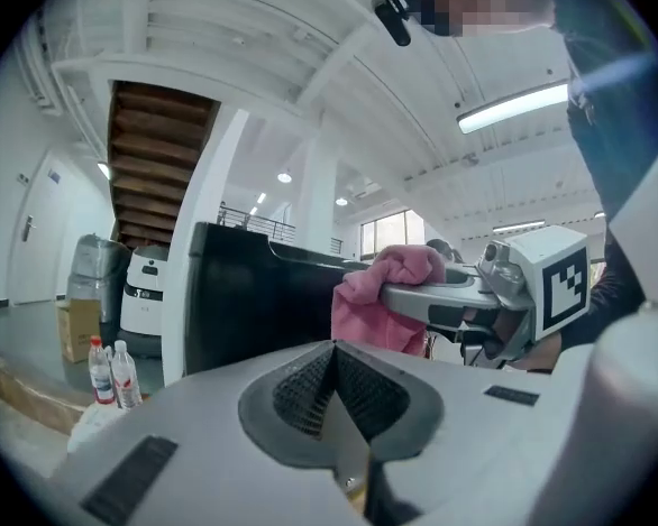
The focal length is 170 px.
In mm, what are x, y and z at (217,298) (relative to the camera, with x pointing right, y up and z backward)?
(-94, -31, -127)

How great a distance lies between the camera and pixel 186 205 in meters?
0.915

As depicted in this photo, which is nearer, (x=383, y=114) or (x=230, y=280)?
(x=230, y=280)

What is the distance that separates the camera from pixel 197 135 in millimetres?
1255

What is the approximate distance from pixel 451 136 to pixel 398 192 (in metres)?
1.078

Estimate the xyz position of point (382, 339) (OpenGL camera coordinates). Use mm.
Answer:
(53, -77, -158)

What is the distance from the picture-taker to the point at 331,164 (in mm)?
1415

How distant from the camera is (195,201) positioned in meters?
0.950

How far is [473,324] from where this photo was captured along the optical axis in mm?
118

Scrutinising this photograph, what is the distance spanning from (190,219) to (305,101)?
136.8 cm

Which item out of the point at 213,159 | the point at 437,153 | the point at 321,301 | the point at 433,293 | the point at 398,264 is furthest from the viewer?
the point at 437,153

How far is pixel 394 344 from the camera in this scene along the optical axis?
0.154 metres

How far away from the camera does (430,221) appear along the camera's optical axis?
3160 millimetres

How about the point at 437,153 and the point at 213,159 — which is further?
the point at 437,153

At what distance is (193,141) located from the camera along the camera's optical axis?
4.292ft

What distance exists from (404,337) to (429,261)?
78 millimetres

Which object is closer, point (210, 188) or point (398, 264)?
point (398, 264)

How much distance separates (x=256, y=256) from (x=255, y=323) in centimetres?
6.2

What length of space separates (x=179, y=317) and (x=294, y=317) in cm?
126.9

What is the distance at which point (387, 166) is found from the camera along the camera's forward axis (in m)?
2.105

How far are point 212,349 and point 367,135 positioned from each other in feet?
7.429

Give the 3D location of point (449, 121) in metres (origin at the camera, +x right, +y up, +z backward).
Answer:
(1.280, 1.500, -1.230)

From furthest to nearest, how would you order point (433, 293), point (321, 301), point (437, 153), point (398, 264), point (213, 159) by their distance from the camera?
point (437, 153)
point (213, 159)
point (321, 301)
point (398, 264)
point (433, 293)
